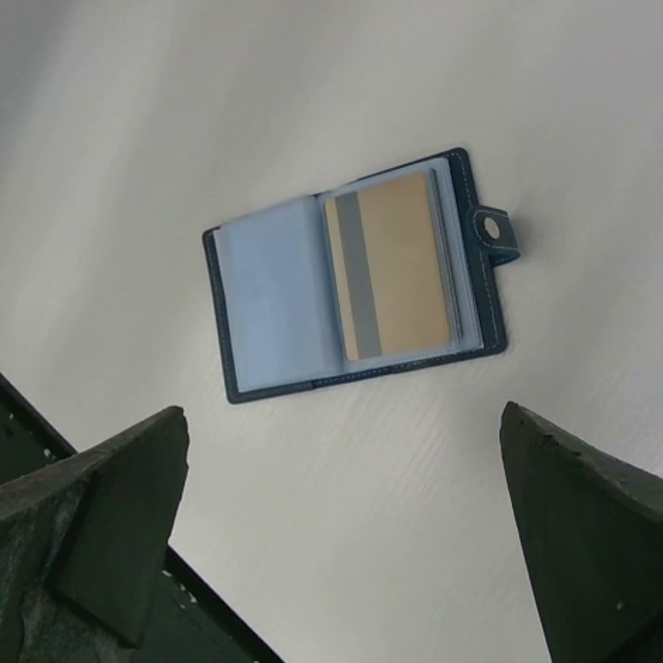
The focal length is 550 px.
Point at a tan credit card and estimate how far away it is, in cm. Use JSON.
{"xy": [392, 303], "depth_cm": 27.4}
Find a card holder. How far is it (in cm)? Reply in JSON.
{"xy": [357, 281], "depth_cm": 28.1}
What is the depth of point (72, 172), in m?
0.380
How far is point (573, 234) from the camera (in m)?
0.251
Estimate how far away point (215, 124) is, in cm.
33.3
